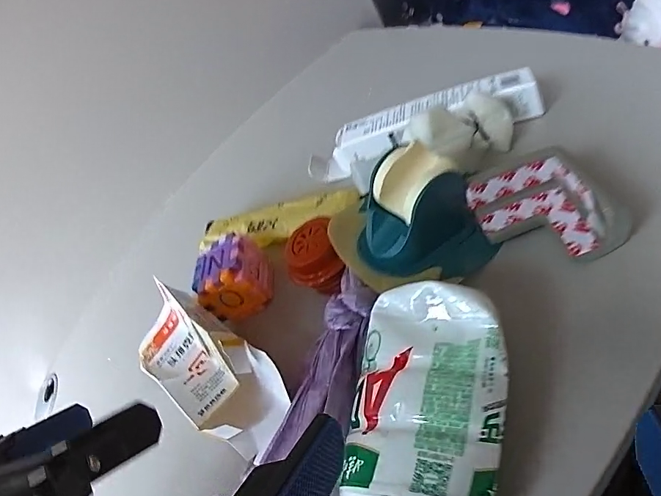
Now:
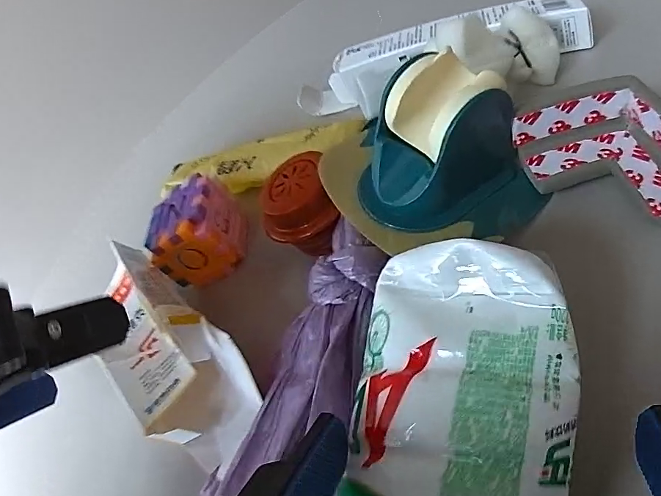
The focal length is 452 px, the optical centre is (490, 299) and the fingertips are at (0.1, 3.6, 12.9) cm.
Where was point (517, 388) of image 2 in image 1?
[465, 378]
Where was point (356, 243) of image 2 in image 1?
[357, 285]
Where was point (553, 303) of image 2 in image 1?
[490, 323]
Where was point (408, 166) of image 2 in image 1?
[391, 228]
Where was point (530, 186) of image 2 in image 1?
[484, 238]
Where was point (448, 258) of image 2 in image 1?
[420, 294]
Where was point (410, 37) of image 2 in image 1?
[395, 115]
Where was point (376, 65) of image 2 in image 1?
[367, 148]
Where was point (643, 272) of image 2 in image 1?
[566, 298]
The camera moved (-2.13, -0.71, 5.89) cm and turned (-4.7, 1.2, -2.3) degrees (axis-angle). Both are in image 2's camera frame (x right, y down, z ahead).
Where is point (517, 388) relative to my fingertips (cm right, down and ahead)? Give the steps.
Same point in image 1: (465, 378)
Lens distortion: small
Corrected for the turn = (465, 378) rotated by (4.7, -1.2, 2.3) degrees = (453, 339)
Parallax in x = 453 − 517 = -64 px
Pixels from centre = 453 − 490 = -37 px
Depth = (focal length × move right − pixels from centre × move ahead) ÷ parallax = (452 × (-2.13) − (-37) × 5.89) ÷ (-64) = (-962.76 − (-217.93)) ÷ (-64) = -744.83 ÷ (-64) = 11.6 cm
Right of the camera = (x − centre x) × depth ÷ focal length = (517 − 490) × 11.6 ÷ 452 = 0.7 cm
Down from the camera = (y − centre y) × depth ÷ focal length = (388 − 299) × 11.6 ÷ 452 = 2.3 cm
From the fingertips = (right, down, depth) − fingertips = (0.7, 2.3, 11.6) − (0.1, 3.6, 12.9) = (0.6, -1.3, -1.3) cm
If I closed now, would that point be between the fingertips? maybe
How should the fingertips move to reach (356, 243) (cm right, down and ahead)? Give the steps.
Same point in image 1: (357, 285)
Lens distortion: small
Corrected for the turn = (357, 285) rotated by (4.7, -1.2, 2.3) degrees = (347, 242)
Parallax in x = 347 − 356 = -9 px, too small to triangulate
Estimated depth ≈ 15.5 cm
Right of the camera = (x − centre x) × depth ÷ focal length = (356 − 490) × 15.5 ÷ 452 = -4.6 cm
Down from the camera = (y − centre y) × depth ÷ focal length = (243 − 299) × 15.5 ÷ 452 = -1.9 cm
From the fingertips = (right, down, depth) − fingertips = (-4.6, -1.9, 15.5) − (0.1, 3.6, 12.9) = (-4.7, -5.5, 2.6) cm
If I closed now, would that point be between the fingertips? no
